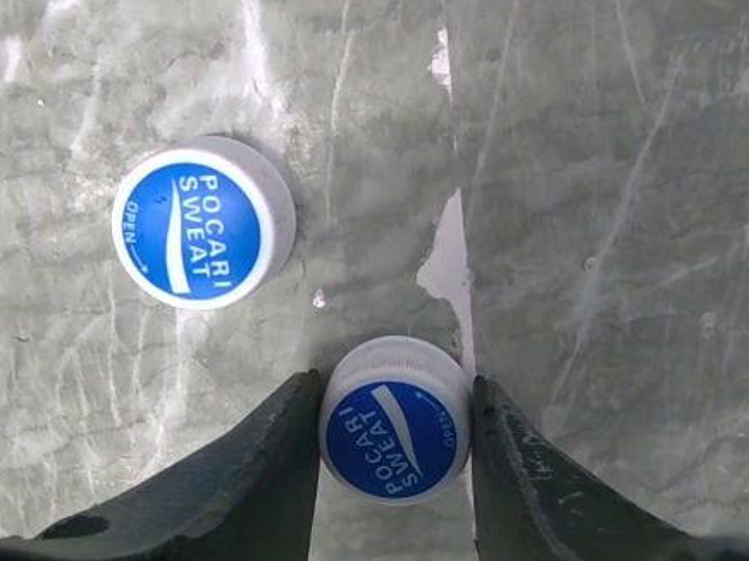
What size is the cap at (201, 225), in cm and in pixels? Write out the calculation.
Real span ≈ 3.2 cm
Endpoints: (118, 256), (289, 194)
Span in pixels = sqrt((289 - 118)^2 + (256 - 194)^2) = 182 px
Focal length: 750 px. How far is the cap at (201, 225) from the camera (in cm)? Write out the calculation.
Depth = focal length * real span / span in pixels = 750 * 3.2 / 182 = 13.2 cm
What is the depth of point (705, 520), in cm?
16.1
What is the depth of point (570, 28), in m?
0.132
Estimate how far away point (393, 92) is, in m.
0.136
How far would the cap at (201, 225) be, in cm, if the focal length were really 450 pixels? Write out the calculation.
Depth = focal length * real span / span in pixels = 450 * 3.2 / 182 = 7.9 cm
